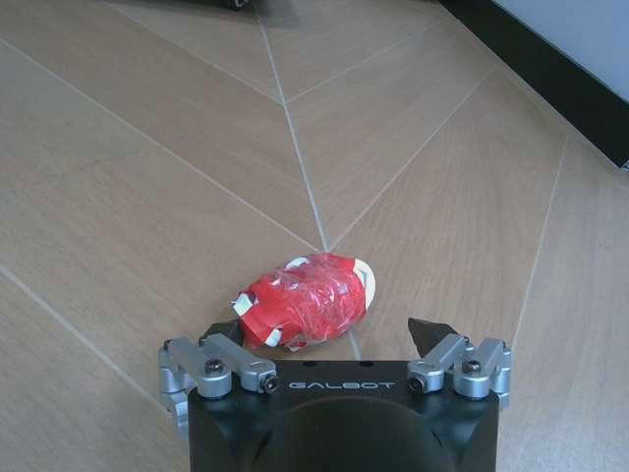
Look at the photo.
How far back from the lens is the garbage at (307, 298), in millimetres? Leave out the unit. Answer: 193
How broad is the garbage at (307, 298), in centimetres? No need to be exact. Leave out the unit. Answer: 5
